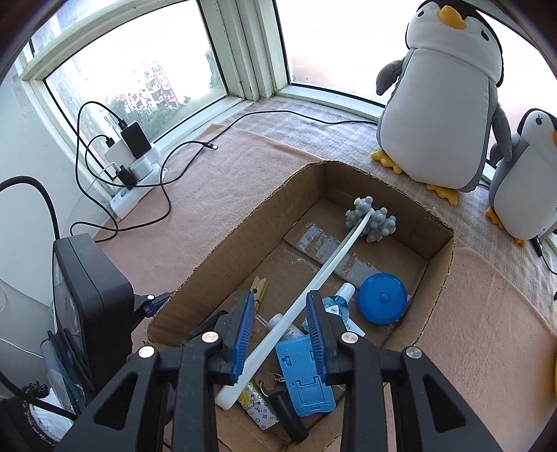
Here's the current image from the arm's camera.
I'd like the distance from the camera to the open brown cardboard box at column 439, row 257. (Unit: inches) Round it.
7 in
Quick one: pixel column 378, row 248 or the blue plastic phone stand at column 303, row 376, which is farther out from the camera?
Pixel column 378, row 248
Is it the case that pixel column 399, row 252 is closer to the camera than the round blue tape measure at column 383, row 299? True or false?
False
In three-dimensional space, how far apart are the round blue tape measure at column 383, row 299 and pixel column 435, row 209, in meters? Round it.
0.17 m
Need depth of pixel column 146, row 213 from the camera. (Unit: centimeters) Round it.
32 cm
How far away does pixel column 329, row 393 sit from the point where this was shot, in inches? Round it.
6 in
